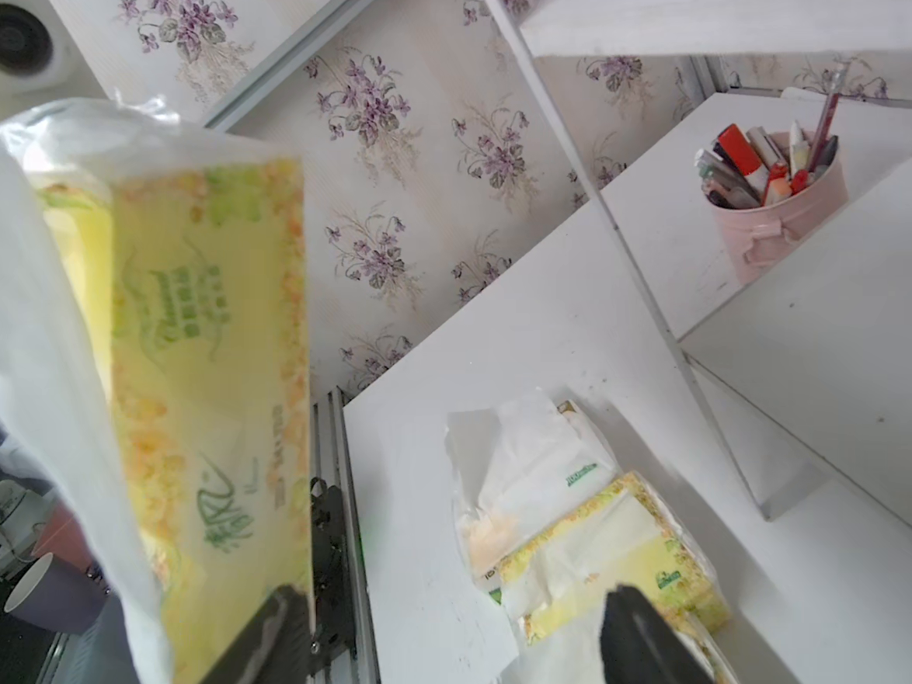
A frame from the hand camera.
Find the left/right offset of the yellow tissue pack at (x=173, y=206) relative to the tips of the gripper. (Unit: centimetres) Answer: 4.5 left
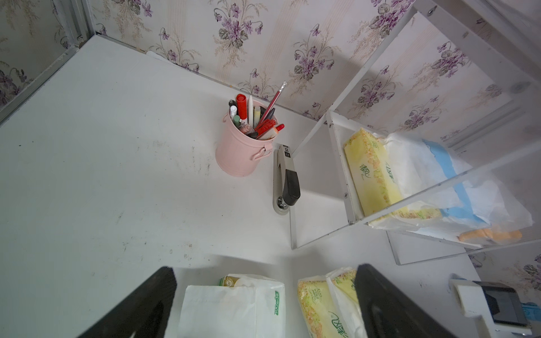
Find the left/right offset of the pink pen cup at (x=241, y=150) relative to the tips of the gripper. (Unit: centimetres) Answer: 4.5 left
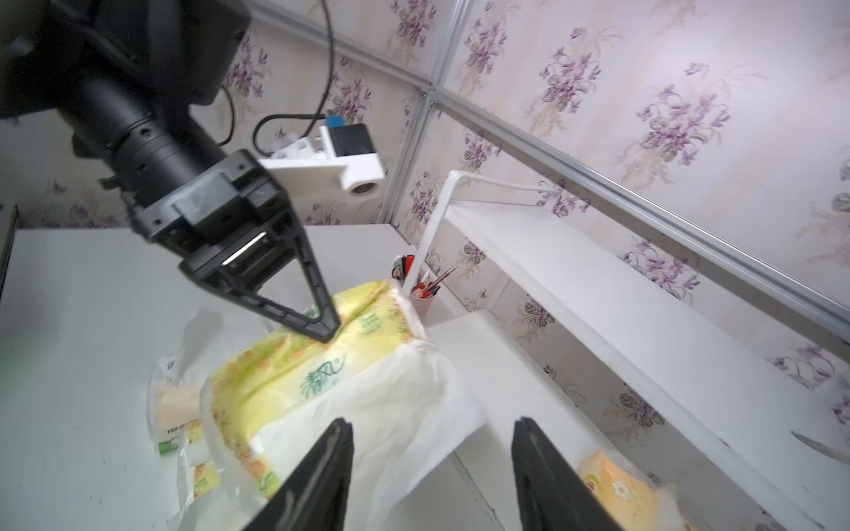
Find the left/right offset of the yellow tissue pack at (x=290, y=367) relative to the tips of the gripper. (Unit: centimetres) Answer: 8.3 left
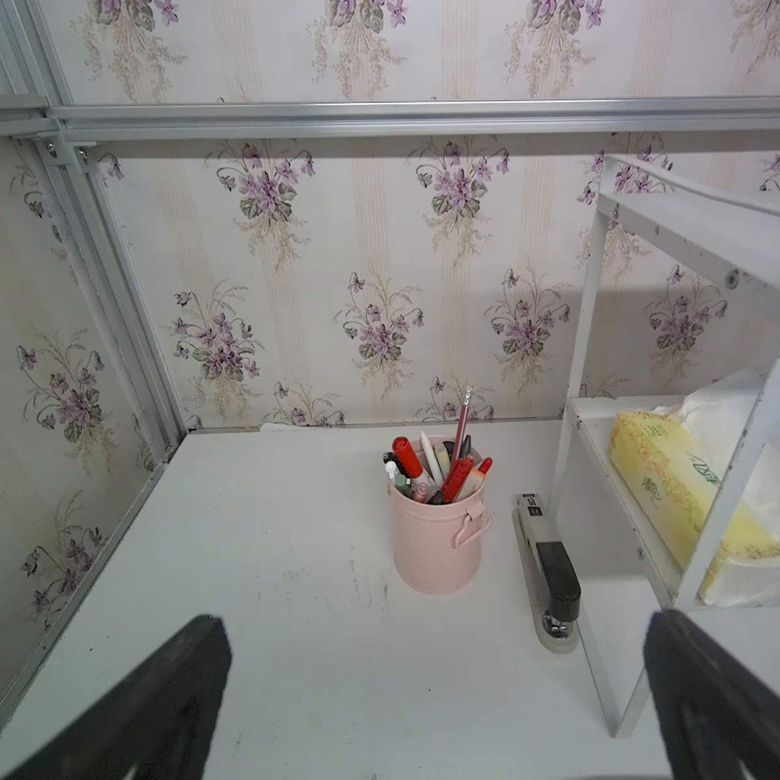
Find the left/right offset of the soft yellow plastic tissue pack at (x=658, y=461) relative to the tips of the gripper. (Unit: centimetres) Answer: 13.9 right
